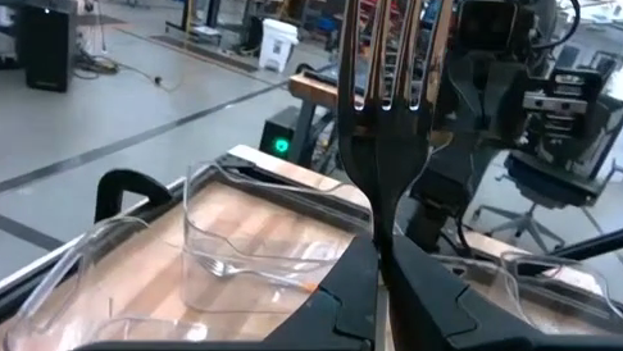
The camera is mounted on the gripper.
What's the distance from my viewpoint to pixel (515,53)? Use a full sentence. From the lens, pixel (515,53) is about 1.1 feet away.
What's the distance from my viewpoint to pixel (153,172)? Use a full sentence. From the lens, pixel (153,172) is about 8.2 feet away.
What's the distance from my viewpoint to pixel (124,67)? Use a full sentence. From the lens, pixel (124,67) is about 13.5 feet away.
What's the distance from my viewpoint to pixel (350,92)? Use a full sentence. From the lens, pixel (350,92) is about 0.3 feet away.
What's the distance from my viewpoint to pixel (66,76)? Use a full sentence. From the lens, pixel (66,76) is about 10.4 feet away.
